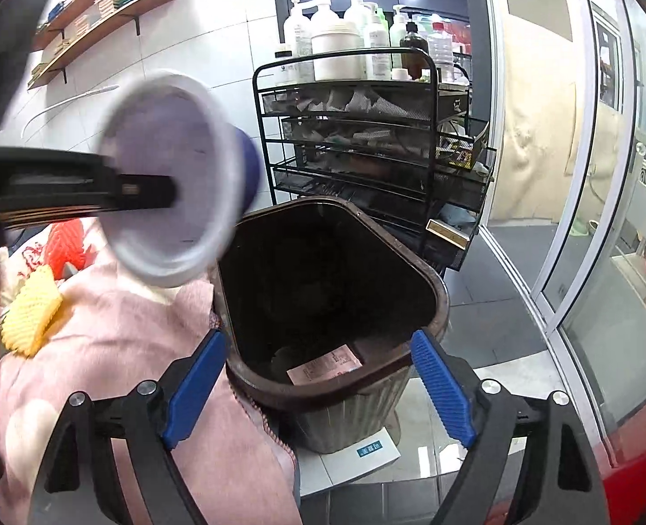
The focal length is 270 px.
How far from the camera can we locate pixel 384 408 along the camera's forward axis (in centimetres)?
29.7

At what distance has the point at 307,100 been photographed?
55.7 centimetres

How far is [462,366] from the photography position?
0.08 metres

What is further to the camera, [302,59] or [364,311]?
[302,59]

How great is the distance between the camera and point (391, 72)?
48.3 centimetres

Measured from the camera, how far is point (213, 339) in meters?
0.11

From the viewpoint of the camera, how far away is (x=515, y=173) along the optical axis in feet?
3.91

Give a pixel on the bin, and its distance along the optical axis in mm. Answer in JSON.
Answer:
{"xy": [402, 249], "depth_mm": 291}

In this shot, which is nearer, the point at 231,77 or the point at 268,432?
the point at 268,432

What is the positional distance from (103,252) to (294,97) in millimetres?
551

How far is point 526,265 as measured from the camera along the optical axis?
1113 mm

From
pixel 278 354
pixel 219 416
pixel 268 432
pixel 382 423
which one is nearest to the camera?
pixel 219 416

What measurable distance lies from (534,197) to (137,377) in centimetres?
186.3

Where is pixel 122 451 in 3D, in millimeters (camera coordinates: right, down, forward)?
(-103, 99, 87)

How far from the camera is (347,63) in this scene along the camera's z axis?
0.48m

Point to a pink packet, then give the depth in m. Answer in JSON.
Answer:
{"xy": [324, 366], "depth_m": 0.501}

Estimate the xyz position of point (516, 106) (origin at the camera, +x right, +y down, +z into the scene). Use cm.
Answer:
(99.0, -79.1, 96.0)

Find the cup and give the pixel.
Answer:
(172, 173)

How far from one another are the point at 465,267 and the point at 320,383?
3.977ft

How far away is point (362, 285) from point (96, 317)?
33.9cm
